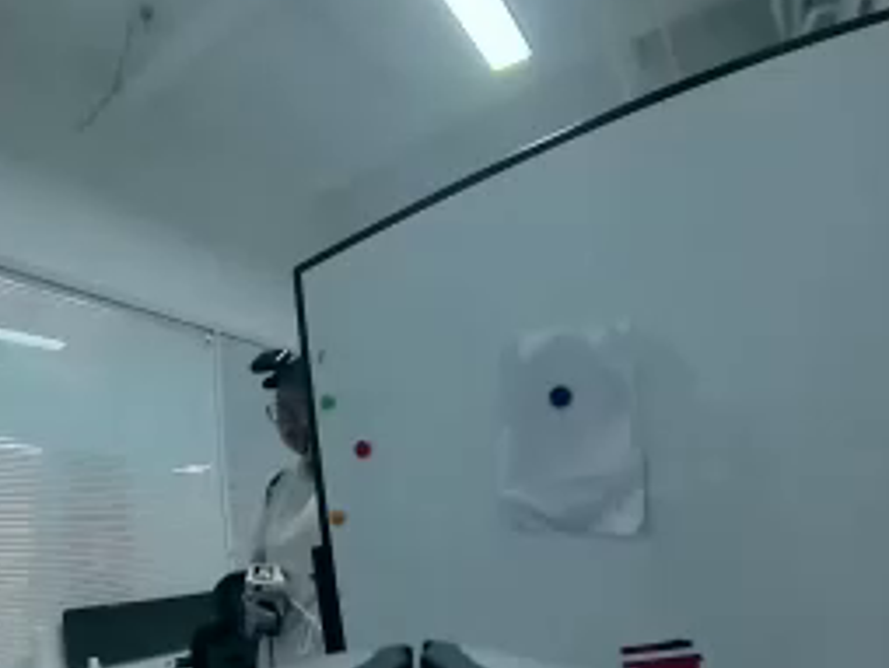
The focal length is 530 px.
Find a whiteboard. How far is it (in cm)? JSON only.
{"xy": [883, 494], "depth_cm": 49.8}
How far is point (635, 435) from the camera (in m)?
0.680
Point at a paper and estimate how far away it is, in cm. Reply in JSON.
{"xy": [572, 470], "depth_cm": 72.1}
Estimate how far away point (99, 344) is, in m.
2.228
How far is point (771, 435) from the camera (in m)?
0.584
